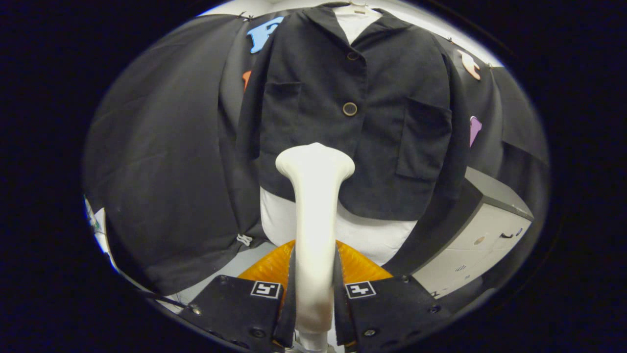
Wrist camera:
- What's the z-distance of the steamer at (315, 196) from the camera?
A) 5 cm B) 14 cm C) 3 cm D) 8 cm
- B
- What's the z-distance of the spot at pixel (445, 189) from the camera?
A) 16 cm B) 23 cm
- B
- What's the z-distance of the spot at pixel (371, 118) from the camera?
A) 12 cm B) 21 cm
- B
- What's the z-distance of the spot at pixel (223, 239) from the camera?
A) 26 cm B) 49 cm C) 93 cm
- C
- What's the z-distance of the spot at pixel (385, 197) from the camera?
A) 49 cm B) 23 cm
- B
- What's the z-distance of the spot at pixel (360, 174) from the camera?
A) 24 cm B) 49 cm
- A
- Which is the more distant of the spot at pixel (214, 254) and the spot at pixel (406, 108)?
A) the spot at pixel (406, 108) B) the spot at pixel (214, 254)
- B
